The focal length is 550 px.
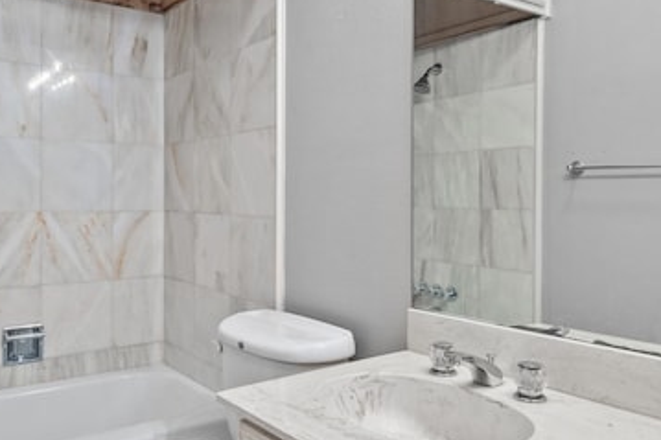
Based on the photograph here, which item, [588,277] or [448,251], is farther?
[448,251]

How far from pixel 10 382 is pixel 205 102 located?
4.57 ft

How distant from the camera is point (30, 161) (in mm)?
2154

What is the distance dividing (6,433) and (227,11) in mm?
1844

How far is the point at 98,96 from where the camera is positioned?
2.34 m

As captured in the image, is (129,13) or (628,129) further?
(129,13)

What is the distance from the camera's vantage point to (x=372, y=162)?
1559 mm

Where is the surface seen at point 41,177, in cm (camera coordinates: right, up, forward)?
(-121, 18, 218)

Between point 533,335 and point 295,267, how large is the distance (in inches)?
32.1

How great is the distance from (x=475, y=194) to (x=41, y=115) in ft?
5.84

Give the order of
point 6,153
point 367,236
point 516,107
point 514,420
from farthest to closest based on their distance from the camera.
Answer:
point 6,153
point 367,236
point 516,107
point 514,420

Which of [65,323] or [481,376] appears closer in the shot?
[481,376]

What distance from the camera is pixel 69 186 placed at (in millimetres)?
2257

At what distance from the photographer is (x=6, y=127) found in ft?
6.88

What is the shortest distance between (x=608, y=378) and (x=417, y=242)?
53cm

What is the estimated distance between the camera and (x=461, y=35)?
1.38m

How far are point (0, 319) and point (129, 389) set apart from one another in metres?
0.61

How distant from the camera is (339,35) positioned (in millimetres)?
1640

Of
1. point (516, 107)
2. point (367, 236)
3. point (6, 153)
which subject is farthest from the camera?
point (6, 153)

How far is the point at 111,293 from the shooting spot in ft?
7.82

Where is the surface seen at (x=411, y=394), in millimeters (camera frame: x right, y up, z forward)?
(165, -371, 1203)

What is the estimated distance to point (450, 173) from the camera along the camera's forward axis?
4.63 feet

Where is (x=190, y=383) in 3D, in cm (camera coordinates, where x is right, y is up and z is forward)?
(-60, -69, 230)
